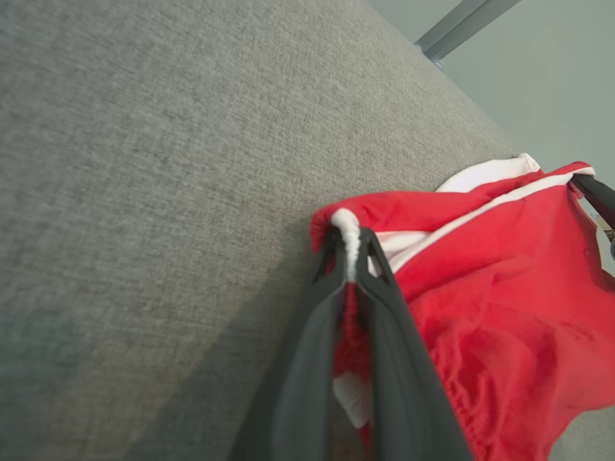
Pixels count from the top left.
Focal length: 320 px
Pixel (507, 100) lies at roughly 61.2 centimetres from the camera.
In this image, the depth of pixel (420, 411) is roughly 5.4 centimetres.
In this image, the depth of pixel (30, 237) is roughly 7.2 centimetres.
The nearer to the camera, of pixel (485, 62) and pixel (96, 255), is pixel (96, 255).
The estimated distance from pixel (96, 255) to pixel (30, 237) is 1.3 centimetres.
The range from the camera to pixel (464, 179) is 18.6 centimetres.
